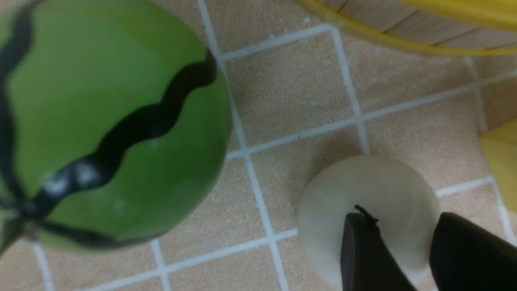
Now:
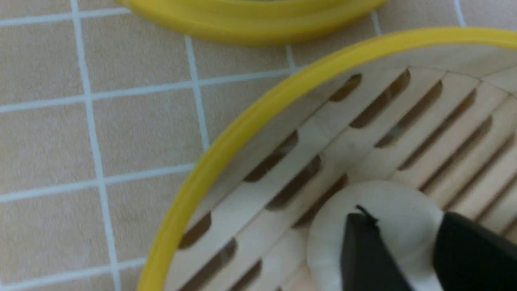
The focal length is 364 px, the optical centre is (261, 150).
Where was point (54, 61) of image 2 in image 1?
out of view
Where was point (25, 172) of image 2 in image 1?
out of view
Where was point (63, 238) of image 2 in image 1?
out of view
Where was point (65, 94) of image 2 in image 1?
out of view
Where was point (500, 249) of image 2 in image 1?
on the gripper
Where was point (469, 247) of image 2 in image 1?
on the gripper
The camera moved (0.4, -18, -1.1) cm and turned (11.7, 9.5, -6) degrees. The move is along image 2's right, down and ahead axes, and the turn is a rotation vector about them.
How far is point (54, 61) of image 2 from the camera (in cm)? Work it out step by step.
In image 1: out of view, so can't triangulate
Estimated depth ≈ 16.6 cm
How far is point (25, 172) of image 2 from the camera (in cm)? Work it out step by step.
In image 1: out of view, so can't triangulate
Estimated depth ≈ 16.2 cm
